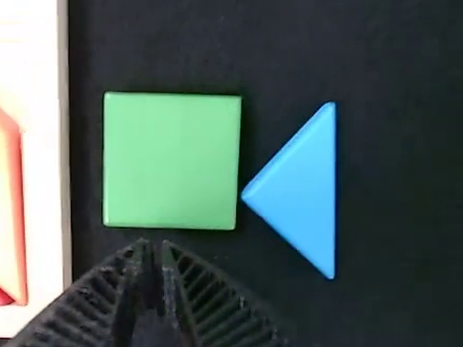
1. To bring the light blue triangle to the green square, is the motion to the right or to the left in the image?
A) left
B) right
A
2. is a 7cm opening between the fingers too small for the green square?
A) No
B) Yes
A
